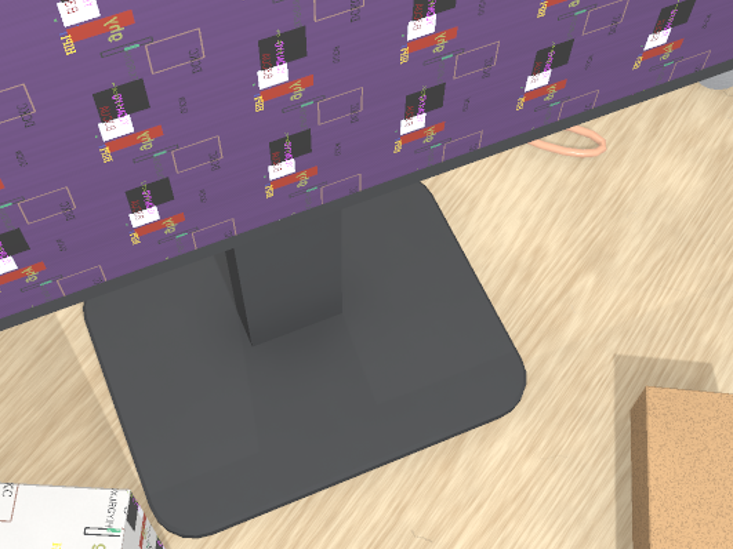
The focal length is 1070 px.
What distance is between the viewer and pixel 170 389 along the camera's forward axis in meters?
0.590

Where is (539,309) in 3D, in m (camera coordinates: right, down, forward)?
(0.101, 0.021, 0.629)

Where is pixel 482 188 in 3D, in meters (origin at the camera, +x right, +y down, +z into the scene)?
(0.072, -0.053, 0.670)

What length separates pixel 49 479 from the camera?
0.575 meters

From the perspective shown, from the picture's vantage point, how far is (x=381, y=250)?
635 millimetres

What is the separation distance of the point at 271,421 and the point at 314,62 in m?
0.243

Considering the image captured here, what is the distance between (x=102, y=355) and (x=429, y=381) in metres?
0.184

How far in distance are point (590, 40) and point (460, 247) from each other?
0.645 ft

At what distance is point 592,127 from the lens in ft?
2.274

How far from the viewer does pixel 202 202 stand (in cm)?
44.6

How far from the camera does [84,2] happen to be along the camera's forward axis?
1.086 feet

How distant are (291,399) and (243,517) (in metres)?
0.070

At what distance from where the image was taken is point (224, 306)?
61.6 centimetres

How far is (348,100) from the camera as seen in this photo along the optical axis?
1.408 ft

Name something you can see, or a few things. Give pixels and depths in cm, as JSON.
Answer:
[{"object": "monitor", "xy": [240, 122], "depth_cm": 41.2}, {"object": "box", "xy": [693, 513], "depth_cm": 53.4}]
